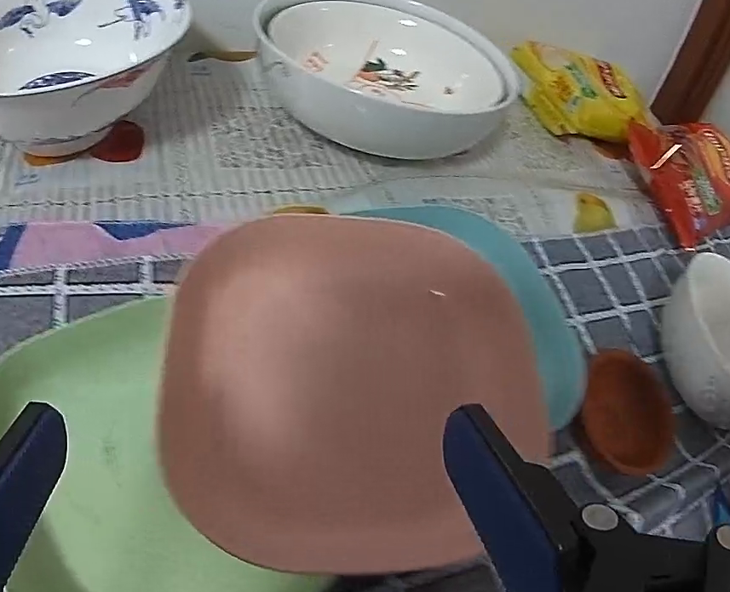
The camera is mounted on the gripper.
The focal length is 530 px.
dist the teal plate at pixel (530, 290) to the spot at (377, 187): 12 cm
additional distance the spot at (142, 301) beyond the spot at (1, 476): 14 cm
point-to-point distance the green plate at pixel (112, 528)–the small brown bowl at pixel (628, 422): 27 cm
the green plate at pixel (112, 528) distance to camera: 18 cm
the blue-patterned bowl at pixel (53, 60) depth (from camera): 31 cm
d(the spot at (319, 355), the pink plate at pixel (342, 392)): 2 cm
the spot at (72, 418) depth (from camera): 19 cm
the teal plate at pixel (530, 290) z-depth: 29 cm
